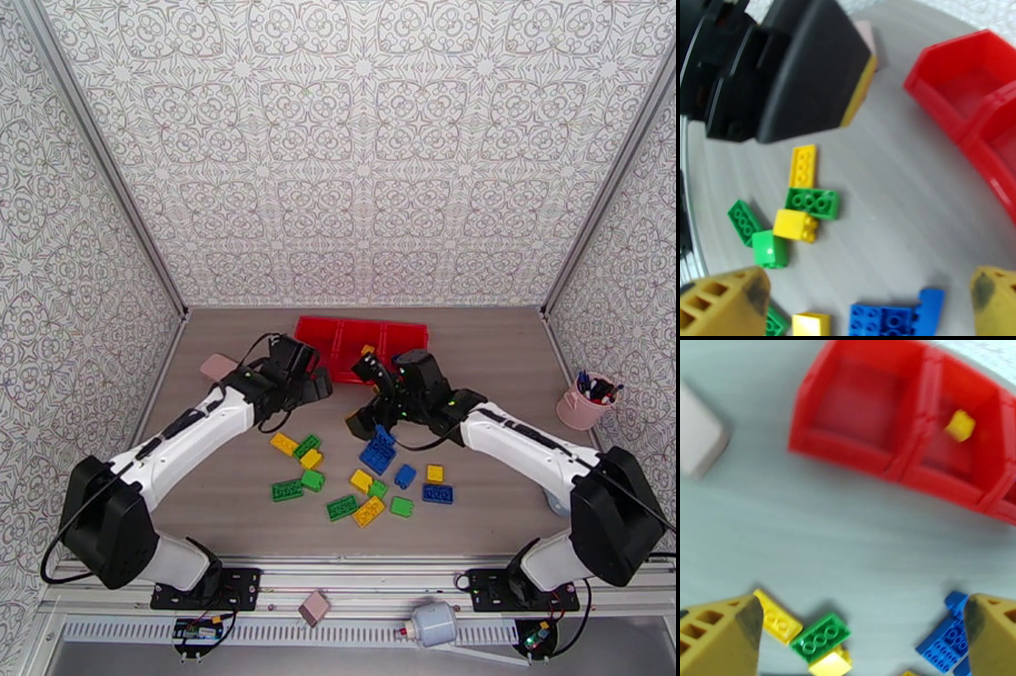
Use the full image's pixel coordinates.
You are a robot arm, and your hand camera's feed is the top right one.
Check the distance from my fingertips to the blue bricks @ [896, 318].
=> About 0.151 meters straight-line.
